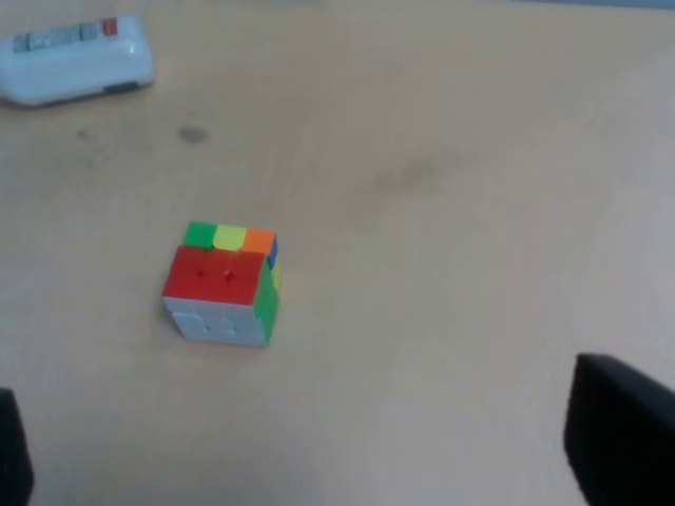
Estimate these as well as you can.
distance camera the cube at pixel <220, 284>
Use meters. 0.37 meters
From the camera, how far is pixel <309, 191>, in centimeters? 48 centimeters
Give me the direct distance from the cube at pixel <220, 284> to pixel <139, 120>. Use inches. 9 inches
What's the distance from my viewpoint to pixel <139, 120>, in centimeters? 52 centimeters
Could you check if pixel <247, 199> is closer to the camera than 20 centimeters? no
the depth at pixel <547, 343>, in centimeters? 41 centimeters
